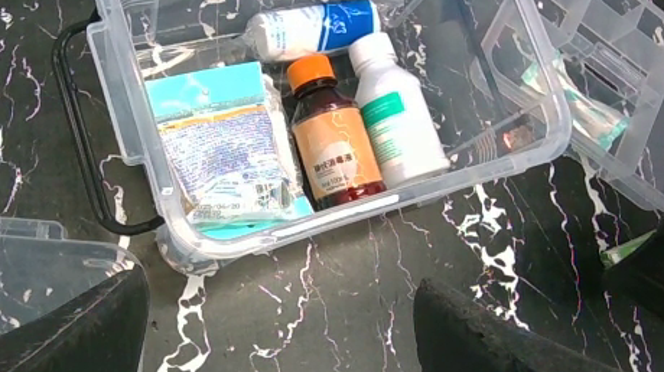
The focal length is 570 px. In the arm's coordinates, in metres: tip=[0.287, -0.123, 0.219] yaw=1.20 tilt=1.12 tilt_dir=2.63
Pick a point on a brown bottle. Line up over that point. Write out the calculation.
Brown bottle: at (338, 155)
Spot straight below the gripper: (188, 320)
Error right in the image ≈ 0.079 m
Error up in the image ≈ 0.097 m
Image right, in the arm's axes = (cos(yaw), sin(yaw)) = (cos(1.20), sin(1.20)) = (0.362, 0.932)
Image up, in the arm's axes = (-sin(yaw), cos(yaw)) = (-0.932, 0.362)
Move = error right · image right + error up · image up = 0.079 · (0.362, 0.932) + 0.097 · (-0.932, 0.362) = (-0.062, 0.109) m
Goal = tip + move = (0.287, -0.123) + (-0.062, 0.109) = (0.225, -0.014) m
Distance to move = √((-0.062)² + 0.109²) = 0.125 m
Already lined up (within 0.02 m)? 0.125 ≥ 0.02, so no
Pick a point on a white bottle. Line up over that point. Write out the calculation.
White bottle: at (389, 97)
Spot straight below the gripper: (188, 320)
Error right in the image ≈ 0.114 m
Error up in the image ≈ 0.139 m
Image right, in the arm's axes = (cos(yaw), sin(yaw)) = (cos(1.20), sin(1.20)) = (0.362, 0.932)
Image up, in the arm's axes = (-sin(yaw), cos(yaw)) = (-0.932, 0.362)
Move = error right · image right + error up · image up = 0.114 · (0.362, 0.932) + 0.139 · (-0.932, 0.362) = (-0.088, 0.157) m
Goal = tip + move = (0.287, -0.123) + (-0.088, 0.157) = (0.199, 0.034) m
Distance to move = √((-0.088)² + 0.157²) = 0.180 m
Already lined up (within 0.02 m)? 0.180 ≥ 0.02, so no
